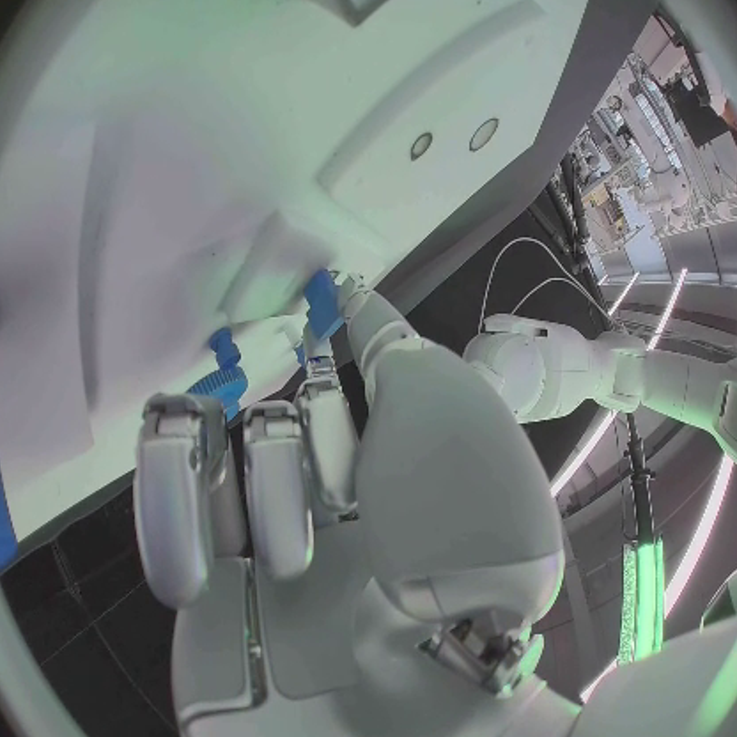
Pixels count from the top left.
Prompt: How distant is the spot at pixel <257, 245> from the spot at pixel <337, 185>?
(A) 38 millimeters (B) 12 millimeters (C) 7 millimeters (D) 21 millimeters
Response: (A) 38 millimeters

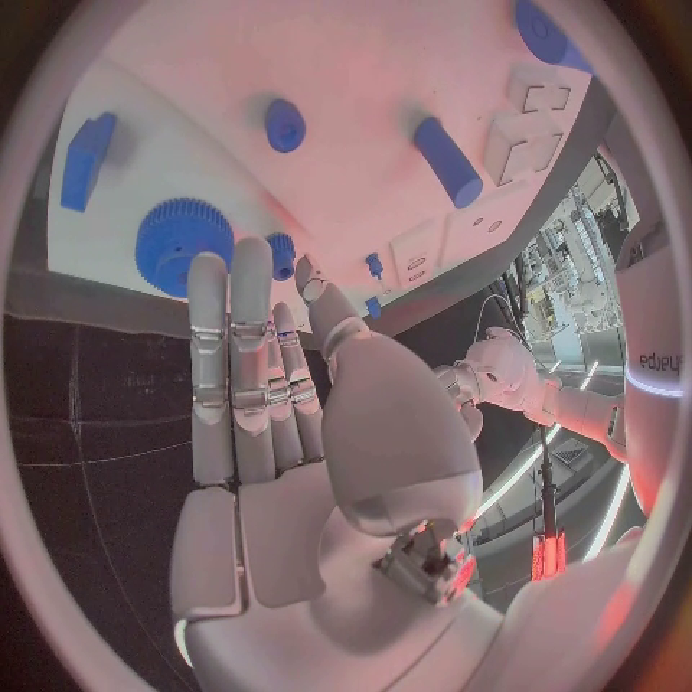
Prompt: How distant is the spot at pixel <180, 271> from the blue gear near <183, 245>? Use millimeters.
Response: 21 millimeters

